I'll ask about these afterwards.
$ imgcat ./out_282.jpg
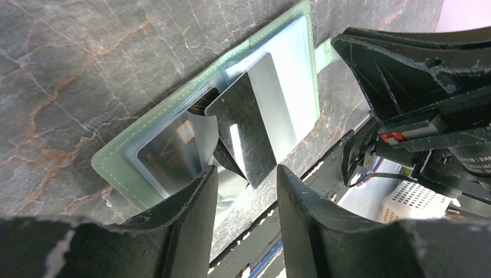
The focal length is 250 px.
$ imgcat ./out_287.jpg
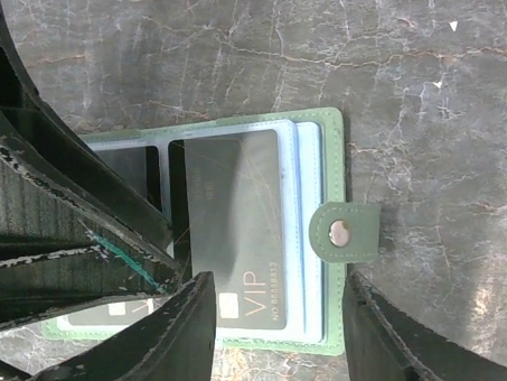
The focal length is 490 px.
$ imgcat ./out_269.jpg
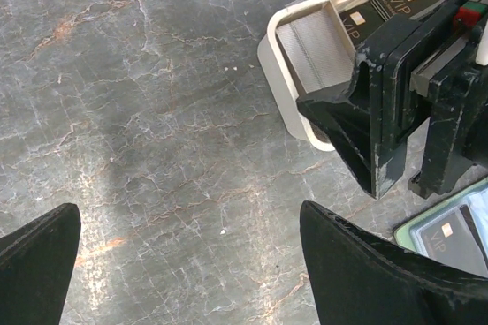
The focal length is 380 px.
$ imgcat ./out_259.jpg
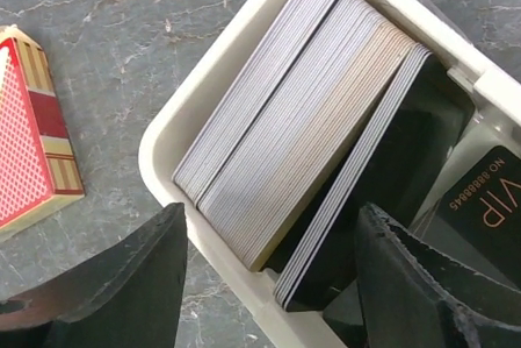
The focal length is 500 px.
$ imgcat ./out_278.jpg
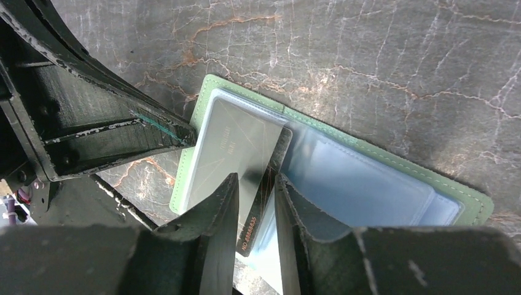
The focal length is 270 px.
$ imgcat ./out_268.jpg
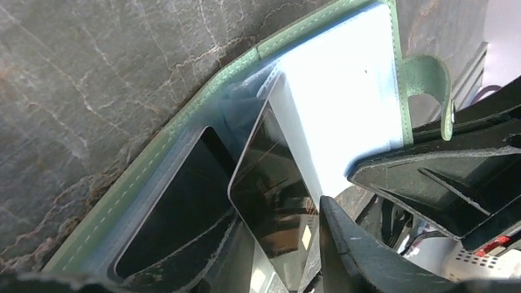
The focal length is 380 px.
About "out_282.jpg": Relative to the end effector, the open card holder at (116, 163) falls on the left.
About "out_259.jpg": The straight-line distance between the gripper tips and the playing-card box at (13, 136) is 7 inches.
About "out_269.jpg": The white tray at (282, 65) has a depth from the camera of 11 inches.
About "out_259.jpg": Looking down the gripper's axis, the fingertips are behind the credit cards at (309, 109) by 1 inch.
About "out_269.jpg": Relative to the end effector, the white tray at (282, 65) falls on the right.
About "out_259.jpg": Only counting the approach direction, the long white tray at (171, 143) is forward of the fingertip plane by 1 inch.
